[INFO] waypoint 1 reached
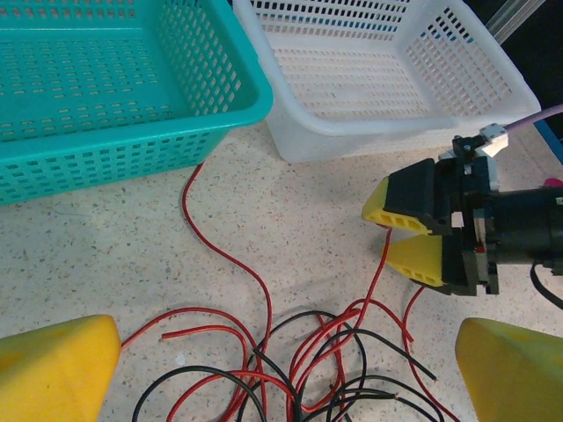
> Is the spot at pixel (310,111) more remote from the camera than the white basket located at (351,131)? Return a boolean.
true
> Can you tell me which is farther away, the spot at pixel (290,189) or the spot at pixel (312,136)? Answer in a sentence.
That's the spot at pixel (290,189).
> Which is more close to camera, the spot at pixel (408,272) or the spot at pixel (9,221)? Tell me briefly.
Closer: the spot at pixel (9,221)
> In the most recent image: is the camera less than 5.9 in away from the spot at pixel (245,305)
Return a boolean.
false
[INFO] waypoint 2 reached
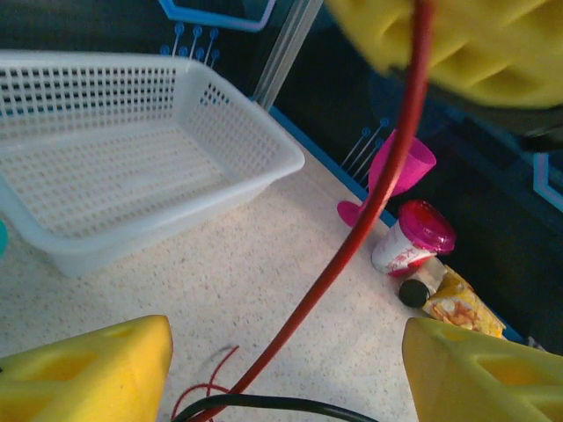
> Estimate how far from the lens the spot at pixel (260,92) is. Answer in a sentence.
The camera is 31.4 in from the spot at pixel (260,92).
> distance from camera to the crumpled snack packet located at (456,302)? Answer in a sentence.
Its depth is about 19.9 in.
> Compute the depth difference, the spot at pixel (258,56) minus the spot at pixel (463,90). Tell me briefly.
25.7 in farther.
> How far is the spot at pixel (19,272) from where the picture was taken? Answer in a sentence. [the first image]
It's 9.8 in away.
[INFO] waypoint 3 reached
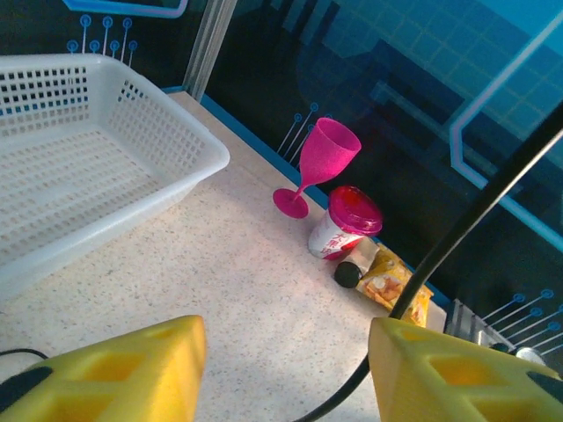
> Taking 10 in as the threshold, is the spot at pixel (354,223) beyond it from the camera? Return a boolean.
true
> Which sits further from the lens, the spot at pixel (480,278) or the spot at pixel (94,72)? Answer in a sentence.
The more distant is the spot at pixel (480,278).
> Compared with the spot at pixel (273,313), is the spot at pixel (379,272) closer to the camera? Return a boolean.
false
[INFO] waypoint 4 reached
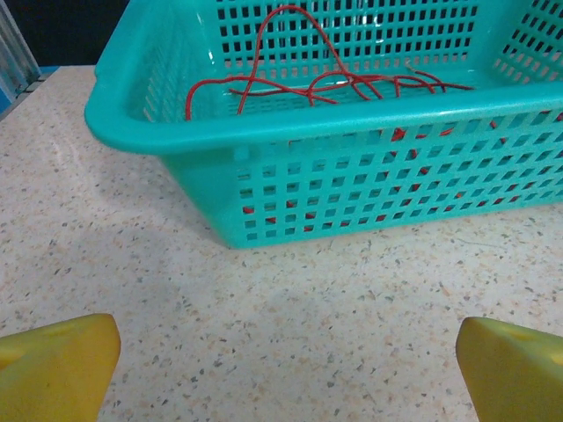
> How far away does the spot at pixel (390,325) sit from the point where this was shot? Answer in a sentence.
It's 6.8 in away.
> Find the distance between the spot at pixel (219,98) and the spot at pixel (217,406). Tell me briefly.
Approximately 10.3 in.
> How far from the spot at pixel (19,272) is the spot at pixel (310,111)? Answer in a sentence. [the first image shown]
My estimate is 13.0 in.
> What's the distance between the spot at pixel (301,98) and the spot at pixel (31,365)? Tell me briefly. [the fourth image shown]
Roughly 12.0 in.
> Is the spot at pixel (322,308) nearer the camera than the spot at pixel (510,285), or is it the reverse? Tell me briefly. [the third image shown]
The spot at pixel (322,308).
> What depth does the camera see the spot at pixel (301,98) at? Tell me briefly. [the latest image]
13.0 in from the camera.
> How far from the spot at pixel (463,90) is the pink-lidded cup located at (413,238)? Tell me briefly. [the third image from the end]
Approximately 17.1 in.
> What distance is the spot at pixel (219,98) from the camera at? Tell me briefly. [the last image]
Close to 12.7 in.
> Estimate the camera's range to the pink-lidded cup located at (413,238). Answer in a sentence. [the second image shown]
Its depth is about 18.9 in.
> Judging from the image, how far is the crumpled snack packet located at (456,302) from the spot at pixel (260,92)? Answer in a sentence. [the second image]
I'd say 23.3 in.
